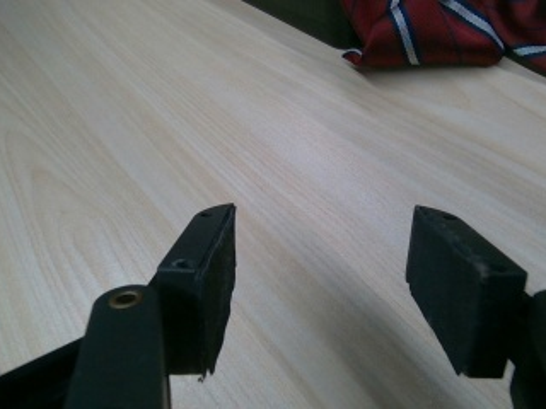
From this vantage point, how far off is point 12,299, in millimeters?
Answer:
171 mm
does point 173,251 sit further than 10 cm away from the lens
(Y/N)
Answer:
N
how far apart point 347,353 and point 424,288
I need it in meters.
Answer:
0.053 m
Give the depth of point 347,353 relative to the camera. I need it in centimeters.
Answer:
13.0 cm
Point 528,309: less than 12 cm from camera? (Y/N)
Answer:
Y
